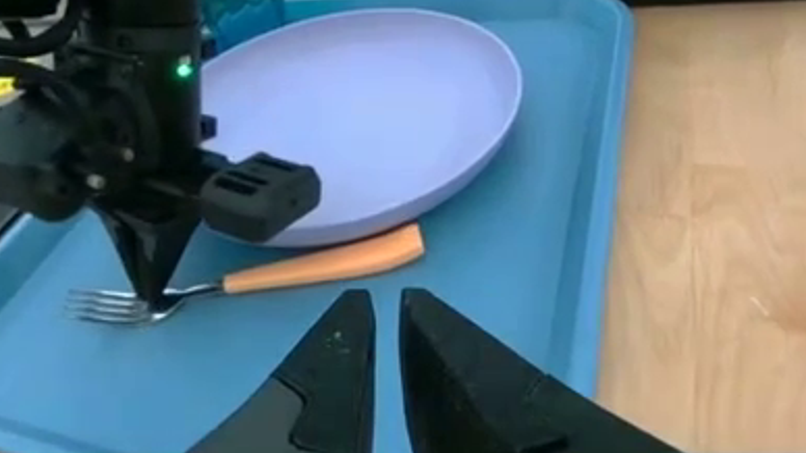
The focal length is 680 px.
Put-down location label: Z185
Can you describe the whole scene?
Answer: A blue tray sits on a light wooden surface, holding a pale purple plate and a fork with an orange handle. A black robotic arm with a small green light reaches in from the left, its tip at the fork. Two dark gripper jaws come into view from the bottom edge.
How far apart sideways are the gripper tips and the fork seen at (246, 273), and in what direction? A rough figure will do.
Answer: My estimate is 54 mm to the left.
120 mm forward along the gripper axis — would that still leave it short of the fork seen at (246, 273)?
Answer: yes
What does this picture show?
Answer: A black robotic gripper reaches down to a fork lying beside a pale purple plate on a blue tray.
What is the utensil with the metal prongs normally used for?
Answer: It is used for picking up and eating food.
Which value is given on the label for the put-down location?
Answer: Z185
